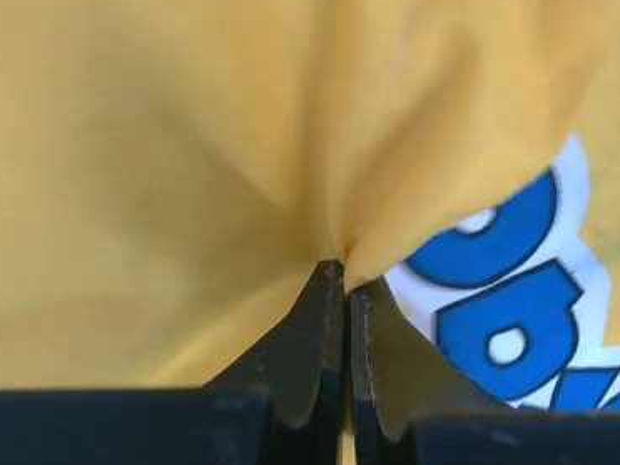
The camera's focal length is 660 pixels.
What's the spacing between the jaw tips and the yellow cloth at <147, 52>? (Unit: mm) Roughly is fine. Answer in a sentence.
=> The gap between the jaw tips and the yellow cloth at <147, 52> is about 65mm.
